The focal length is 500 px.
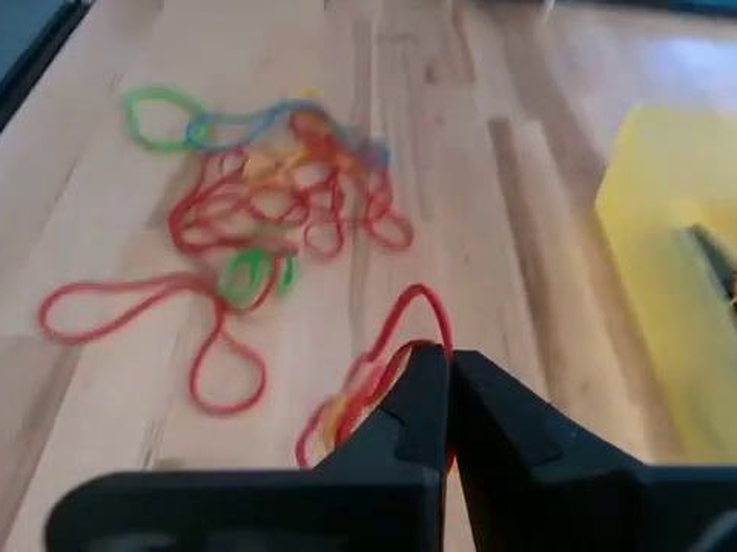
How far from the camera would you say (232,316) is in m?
0.25

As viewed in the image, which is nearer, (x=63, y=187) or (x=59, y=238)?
(x=59, y=238)

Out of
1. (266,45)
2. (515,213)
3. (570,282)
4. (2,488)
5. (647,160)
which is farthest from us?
(266,45)

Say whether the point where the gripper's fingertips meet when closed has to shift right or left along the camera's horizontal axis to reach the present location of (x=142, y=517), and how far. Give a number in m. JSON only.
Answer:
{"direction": "left", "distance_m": 0.035}

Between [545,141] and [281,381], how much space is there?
261 millimetres

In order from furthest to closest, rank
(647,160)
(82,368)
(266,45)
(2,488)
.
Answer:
(266,45) > (647,160) > (82,368) > (2,488)

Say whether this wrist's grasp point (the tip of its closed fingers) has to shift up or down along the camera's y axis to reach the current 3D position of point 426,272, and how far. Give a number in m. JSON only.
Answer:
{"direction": "up", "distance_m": 0.021}

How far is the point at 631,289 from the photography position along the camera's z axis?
0.27 m

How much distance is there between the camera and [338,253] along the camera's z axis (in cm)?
28.1

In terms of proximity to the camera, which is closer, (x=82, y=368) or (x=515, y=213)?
(x=82, y=368)

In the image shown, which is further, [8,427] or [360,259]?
[360,259]

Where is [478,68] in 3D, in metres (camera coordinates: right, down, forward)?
(0.094, -0.177, 0.415)

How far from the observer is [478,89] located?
394mm

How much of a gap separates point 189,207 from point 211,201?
12mm

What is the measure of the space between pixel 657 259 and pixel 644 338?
1.79 inches

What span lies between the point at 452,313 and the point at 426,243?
0.165 ft

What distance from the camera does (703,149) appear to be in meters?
0.30

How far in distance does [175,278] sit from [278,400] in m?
0.09

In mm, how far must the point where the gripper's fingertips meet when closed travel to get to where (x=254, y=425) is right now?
139

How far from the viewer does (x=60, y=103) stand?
13.46 inches

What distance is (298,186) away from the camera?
311mm

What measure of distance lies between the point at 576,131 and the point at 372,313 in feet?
0.77

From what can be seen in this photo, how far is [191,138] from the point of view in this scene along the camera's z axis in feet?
1.08

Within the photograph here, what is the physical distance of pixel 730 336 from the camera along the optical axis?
0.618 ft

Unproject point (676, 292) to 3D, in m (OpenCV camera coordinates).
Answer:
(0.148, 0.008, 0.227)

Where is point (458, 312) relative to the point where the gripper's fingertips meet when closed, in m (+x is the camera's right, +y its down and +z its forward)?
(0.029, 0.001, 0.156)

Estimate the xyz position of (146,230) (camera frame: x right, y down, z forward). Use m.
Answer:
(-0.121, -0.025, 0.282)
